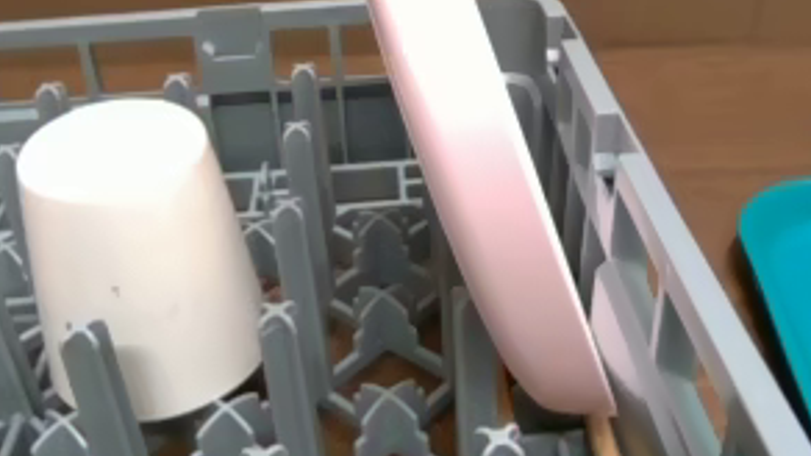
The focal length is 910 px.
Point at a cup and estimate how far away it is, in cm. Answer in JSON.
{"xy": [131, 226], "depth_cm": 25.6}
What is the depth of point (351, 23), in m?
0.417
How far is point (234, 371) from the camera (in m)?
0.294
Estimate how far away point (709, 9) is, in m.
0.587
